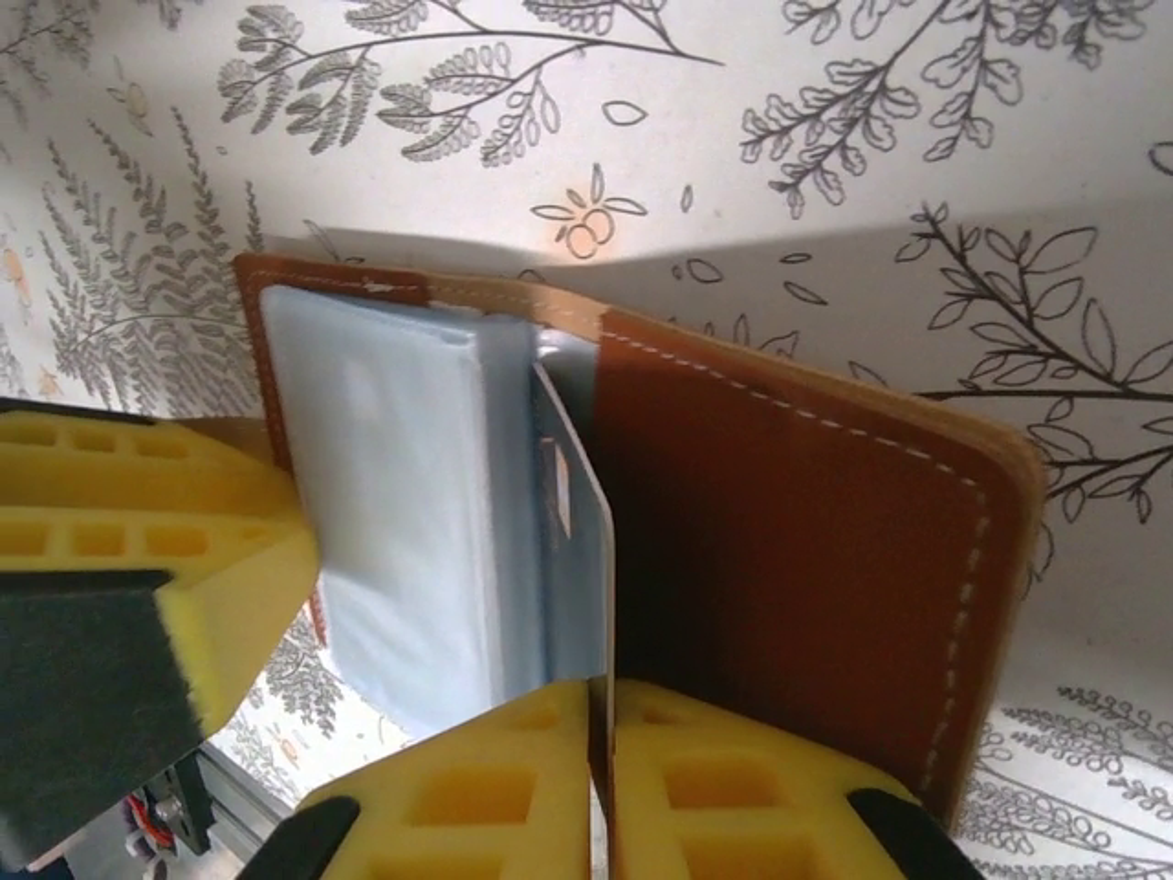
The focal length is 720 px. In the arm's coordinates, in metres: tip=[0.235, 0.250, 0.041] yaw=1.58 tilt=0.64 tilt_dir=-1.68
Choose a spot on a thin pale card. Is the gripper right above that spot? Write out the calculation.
Thin pale card: pixel (578, 552)
Going straight down, the gripper lands at: (657, 655)
Error right in the image: about -0.011 m
Error up in the image: about 0.016 m
Image right, in the arm's axes = (cos(yaw), sin(yaw)) = (cos(1.58), sin(1.58)) = (-0.009, 1.000)
Image up, in the arm's axes = (-sin(yaw), cos(yaw)) = (-1.000, -0.009)
Move = error right * image right + error up * image up = -0.011 * (-0.009, 1.000) + 0.016 * (-1.000, -0.009) = (-0.016, -0.011) m
Goal = tip + move = (0.235, 0.250) + (-0.016, -0.011) = (0.219, 0.239) m
Length of the move = sqrt((-0.016)^2 + (-0.011)^2) = 0.019 m
Lined up (within 0.02 m)? 0.019 < 0.02, so yes
